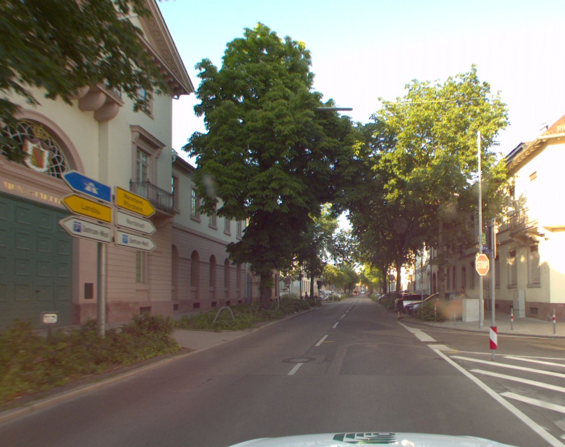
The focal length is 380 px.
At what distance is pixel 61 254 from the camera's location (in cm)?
1680

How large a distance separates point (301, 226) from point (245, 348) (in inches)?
524

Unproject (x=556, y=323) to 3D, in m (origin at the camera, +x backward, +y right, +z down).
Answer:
(-14.13, 11.83, 4.11)

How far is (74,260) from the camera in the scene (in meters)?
17.2

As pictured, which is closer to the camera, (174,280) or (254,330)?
(254,330)

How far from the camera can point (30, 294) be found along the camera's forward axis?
50.0ft

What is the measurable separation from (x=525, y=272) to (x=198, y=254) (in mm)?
21080

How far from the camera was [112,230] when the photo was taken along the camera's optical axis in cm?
1008

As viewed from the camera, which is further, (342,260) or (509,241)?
(342,260)

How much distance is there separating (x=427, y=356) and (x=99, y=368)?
6.96 meters

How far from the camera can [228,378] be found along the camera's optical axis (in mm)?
6940

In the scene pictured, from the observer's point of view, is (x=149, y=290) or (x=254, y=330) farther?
(x=149, y=290)

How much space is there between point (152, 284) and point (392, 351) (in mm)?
15129

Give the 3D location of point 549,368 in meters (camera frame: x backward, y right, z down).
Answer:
(-6.25, 5.18, 2.72)

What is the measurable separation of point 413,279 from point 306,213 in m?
46.0

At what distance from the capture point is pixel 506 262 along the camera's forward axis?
806 inches

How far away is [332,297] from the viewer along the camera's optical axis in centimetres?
6610

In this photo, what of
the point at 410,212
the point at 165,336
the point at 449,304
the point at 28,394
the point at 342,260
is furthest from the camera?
the point at 342,260

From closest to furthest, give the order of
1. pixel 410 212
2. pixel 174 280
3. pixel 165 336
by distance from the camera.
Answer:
1. pixel 165 336
2. pixel 410 212
3. pixel 174 280

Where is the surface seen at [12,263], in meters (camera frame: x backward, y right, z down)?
(-14.72, -8.74, 1.46)

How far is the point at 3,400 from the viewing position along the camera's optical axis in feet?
19.5

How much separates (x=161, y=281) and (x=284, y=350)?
44.4ft

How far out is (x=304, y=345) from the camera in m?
11.1
